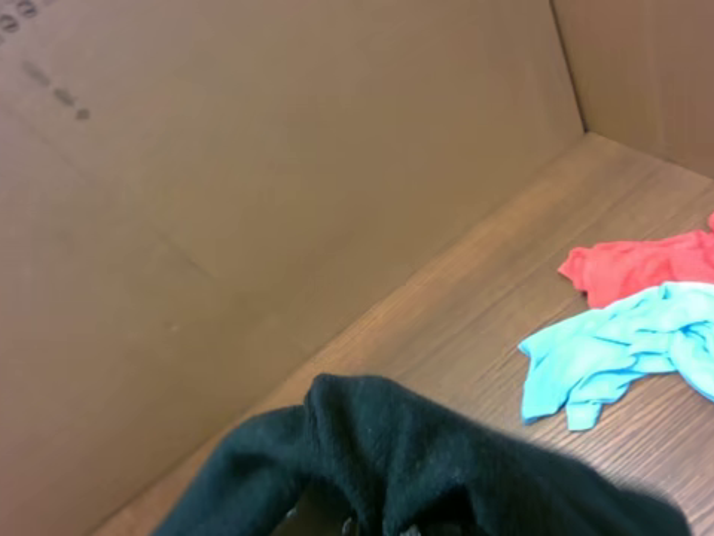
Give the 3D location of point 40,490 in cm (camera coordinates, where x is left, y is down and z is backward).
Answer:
(52.7, 37.2, -82.4)

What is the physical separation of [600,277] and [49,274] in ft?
2.428

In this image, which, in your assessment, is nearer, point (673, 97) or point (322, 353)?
point (673, 97)

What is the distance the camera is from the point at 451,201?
84.5 centimetres

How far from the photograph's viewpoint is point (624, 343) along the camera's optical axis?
0.584m

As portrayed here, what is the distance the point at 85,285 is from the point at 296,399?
387mm

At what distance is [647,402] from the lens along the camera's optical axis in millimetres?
561

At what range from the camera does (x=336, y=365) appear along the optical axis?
0.862 metres

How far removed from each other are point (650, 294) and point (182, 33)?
657 mm

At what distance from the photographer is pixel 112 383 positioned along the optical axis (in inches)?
30.29

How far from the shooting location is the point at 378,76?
0.679m

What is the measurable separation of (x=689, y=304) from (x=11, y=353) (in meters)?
0.890

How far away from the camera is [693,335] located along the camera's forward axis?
558mm

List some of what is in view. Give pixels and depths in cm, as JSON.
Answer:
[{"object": "light blue cloth", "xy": [711, 350], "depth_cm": 53.8}, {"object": "red cloth", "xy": [650, 267], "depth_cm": 61.7}]

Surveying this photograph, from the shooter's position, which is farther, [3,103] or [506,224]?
[506,224]

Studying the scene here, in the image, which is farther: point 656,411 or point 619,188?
point 619,188

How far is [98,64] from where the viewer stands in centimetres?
54.7

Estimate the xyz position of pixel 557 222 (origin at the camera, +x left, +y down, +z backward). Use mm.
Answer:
(-338, -76, -798)
